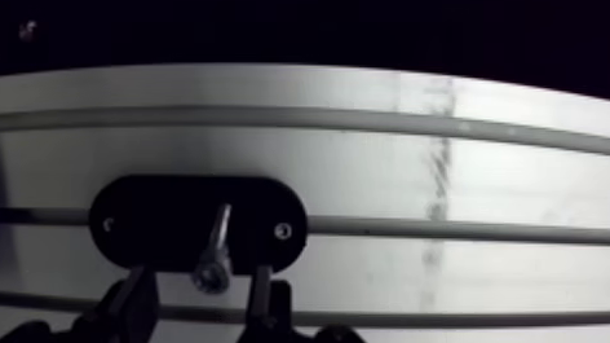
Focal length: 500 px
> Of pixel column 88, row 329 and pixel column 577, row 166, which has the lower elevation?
pixel column 577, row 166
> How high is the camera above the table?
22.5 cm
